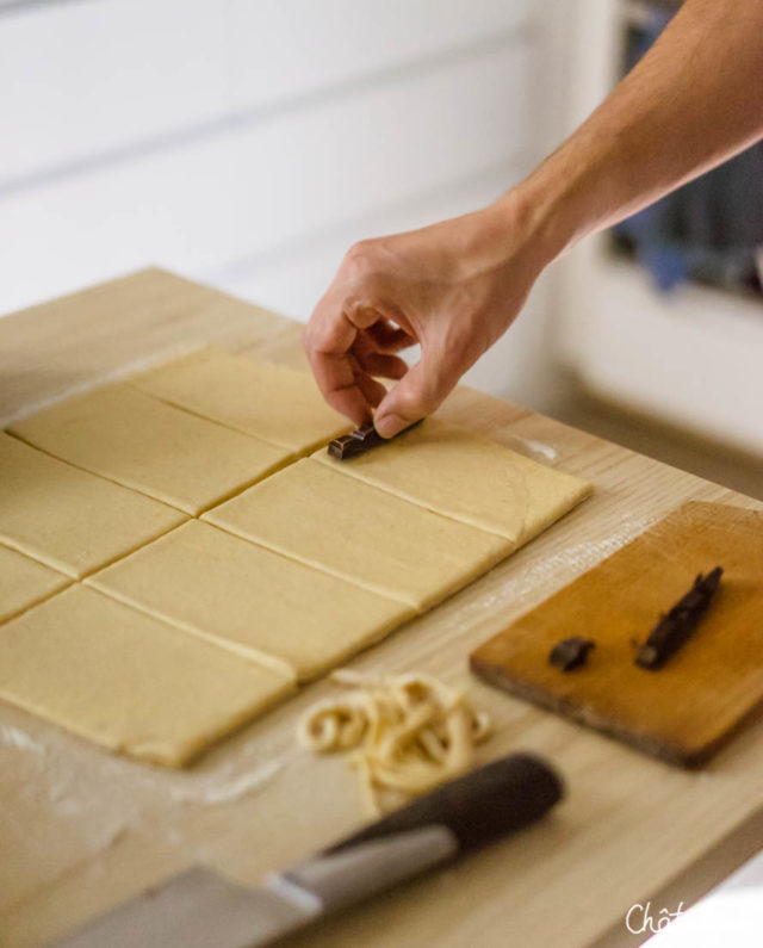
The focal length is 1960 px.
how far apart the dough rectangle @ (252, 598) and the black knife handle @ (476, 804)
Approximately 163 millimetres.
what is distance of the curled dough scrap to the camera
734 millimetres.
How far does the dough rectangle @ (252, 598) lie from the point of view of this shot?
I'd say 814 millimetres.
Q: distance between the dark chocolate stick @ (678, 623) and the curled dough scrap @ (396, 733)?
About 125 millimetres, straight-line.
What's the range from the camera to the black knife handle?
About 693 millimetres from the camera.
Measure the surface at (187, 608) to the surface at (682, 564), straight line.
Around 209 millimetres.
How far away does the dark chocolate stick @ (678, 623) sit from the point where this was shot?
775 millimetres or so.
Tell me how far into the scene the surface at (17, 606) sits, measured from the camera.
Looks like 814 millimetres.
